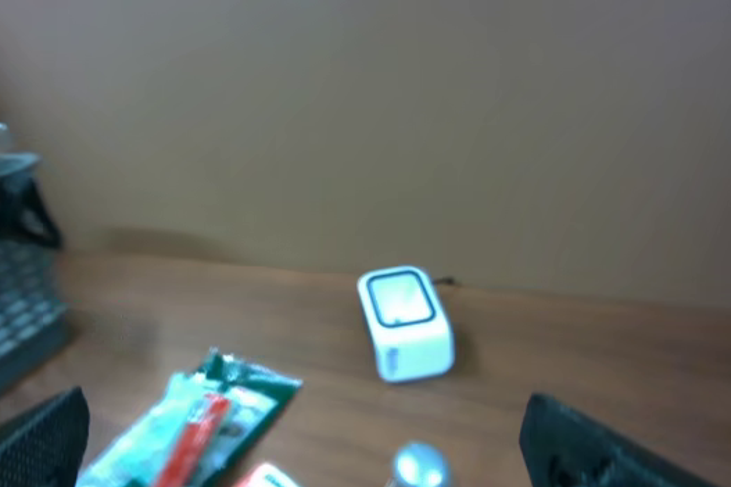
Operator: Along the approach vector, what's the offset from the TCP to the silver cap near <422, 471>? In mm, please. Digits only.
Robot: 105
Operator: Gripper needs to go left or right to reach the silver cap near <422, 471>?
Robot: right
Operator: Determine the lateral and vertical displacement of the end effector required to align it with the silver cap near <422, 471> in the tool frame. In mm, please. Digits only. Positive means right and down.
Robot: (65, 146)
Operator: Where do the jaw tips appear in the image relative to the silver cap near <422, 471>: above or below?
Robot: above
